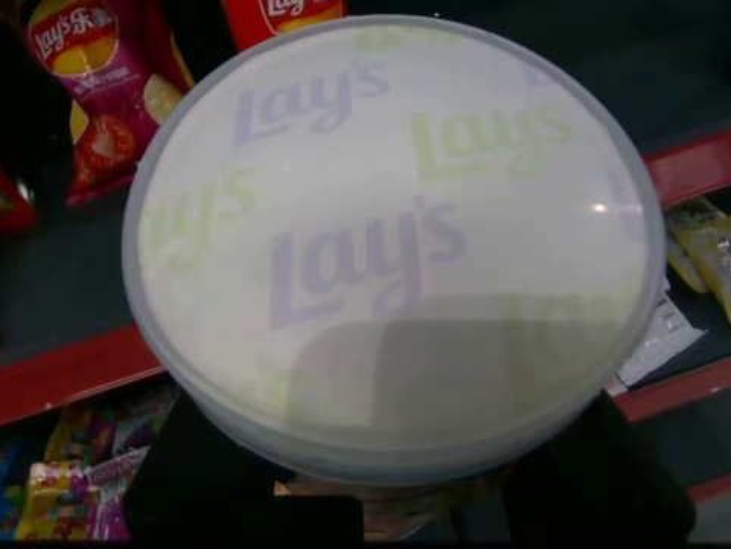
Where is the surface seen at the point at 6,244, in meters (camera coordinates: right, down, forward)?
(-0.324, -0.027, 0.426)

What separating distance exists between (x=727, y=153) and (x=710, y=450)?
0.883 m

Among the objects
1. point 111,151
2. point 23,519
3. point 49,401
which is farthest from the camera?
point 23,519

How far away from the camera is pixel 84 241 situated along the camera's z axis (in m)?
0.407

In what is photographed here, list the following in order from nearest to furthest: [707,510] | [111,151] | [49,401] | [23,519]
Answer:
[49,401], [111,151], [23,519], [707,510]

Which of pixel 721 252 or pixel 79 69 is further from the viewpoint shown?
pixel 721 252

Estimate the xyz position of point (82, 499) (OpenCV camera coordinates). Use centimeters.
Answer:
(-40.9, 32.6, 68.2)

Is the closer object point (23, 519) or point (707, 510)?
point (23, 519)

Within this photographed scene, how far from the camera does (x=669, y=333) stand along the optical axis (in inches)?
27.42

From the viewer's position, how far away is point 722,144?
35.4cm

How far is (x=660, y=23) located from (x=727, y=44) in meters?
0.065

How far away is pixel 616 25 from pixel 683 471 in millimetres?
873

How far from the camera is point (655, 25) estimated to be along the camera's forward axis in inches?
18.61

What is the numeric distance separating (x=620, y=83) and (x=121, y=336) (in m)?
0.432

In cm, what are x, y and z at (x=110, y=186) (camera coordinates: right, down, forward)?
(-23.7, -8.1, 44.6)

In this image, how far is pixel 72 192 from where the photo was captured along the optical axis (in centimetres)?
44.4

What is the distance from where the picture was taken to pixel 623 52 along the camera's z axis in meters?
0.448

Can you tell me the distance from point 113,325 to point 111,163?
6.99 inches

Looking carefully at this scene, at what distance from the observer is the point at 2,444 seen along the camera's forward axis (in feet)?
2.455

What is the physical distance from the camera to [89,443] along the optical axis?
731 mm

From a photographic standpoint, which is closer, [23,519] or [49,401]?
[49,401]

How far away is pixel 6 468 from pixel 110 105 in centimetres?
64.2

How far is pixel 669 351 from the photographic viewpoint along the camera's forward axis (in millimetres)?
688
